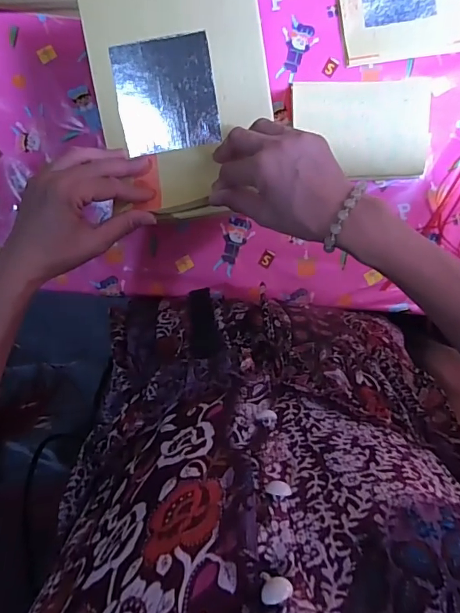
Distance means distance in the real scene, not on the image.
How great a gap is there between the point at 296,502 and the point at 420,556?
6.0cm

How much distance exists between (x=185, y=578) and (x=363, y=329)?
373 mm

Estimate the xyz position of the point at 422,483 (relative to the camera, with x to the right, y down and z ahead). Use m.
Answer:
(0.097, 0.087, 0.247)

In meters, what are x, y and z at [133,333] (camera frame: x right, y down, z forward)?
(-0.104, 0.027, 0.512)

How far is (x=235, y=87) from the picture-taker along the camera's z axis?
408 mm

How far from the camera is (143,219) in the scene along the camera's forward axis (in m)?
0.409

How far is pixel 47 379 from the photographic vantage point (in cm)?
142.7

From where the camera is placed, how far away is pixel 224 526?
22.2 cm

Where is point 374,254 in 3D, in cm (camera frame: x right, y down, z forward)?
(11.0, -4.1, 35.2)

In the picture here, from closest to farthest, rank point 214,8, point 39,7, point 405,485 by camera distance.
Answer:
point 405,485, point 214,8, point 39,7

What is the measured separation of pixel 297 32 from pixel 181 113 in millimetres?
255

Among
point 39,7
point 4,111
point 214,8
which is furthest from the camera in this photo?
point 4,111

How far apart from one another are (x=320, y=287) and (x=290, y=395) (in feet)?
1.041

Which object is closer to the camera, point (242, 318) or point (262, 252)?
point (242, 318)

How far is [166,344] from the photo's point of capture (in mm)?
467

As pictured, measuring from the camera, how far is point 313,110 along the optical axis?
1.736 feet

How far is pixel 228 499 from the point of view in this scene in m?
0.233

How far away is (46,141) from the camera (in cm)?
57.1

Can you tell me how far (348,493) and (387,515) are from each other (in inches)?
0.85

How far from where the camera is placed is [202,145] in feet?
1.374

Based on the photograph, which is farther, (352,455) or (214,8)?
(214,8)

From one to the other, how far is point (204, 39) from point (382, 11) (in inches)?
11.54

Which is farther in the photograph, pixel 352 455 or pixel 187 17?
pixel 187 17
